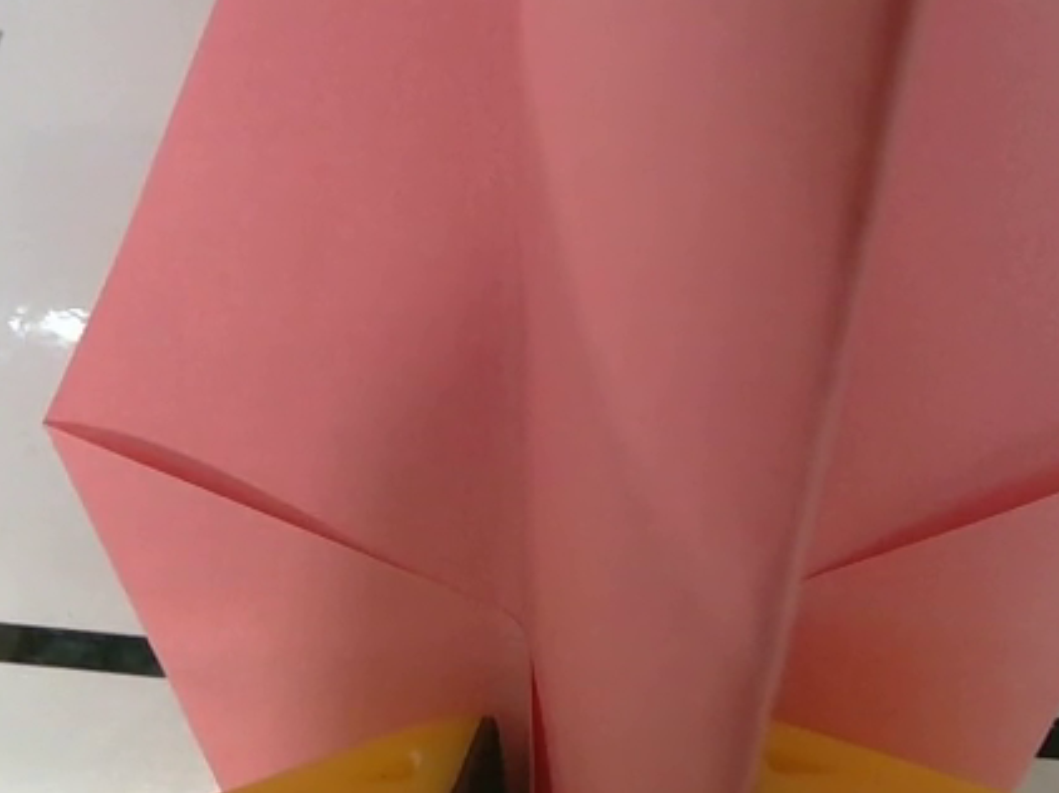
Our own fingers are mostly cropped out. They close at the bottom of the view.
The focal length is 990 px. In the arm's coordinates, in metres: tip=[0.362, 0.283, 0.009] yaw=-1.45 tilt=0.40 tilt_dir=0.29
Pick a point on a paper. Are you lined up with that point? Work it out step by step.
Paper: at (633, 317)
Going straight down, the gripper lands at: (590, 763)
Gap right in the image ≈ 0.005 m
Gap up in the image ≈ 0.042 m
Image right, in the arm's axes = (cos(yaw), sin(yaw)) = (cos(-1.45), sin(-1.45)) = (0.121, -0.993)
Image up, in the arm's axes = (-sin(yaw), cos(yaw)) = (0.993, 0.121)
Move = gap right × image right + gap up × image up = 0.005 × (0.121, -0.993) + 0.042 × (0.993, 0.121) = (0.042, 0.000) m
New position = tip + move = (0.362, 0.283) + (0.042, 0.000) = (0.404, 0.283) m
Distance to move = √(0.042² + 0.000²) = 0.042 m
Lined up (within 0.02 m)? 0.042 ≥ 0.02, so no
